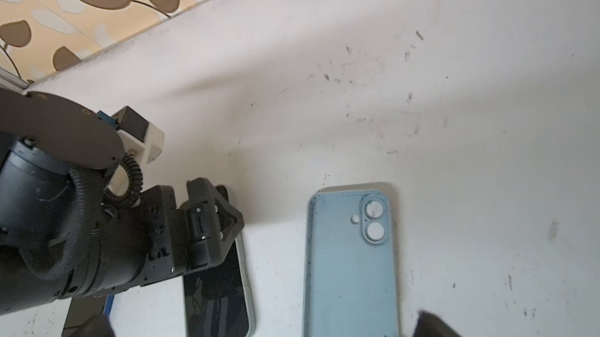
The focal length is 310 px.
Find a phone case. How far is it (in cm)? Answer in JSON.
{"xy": [350, 290], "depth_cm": 25.3}
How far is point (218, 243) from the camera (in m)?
0.249
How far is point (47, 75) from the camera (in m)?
0.729
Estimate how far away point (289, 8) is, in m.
0.422
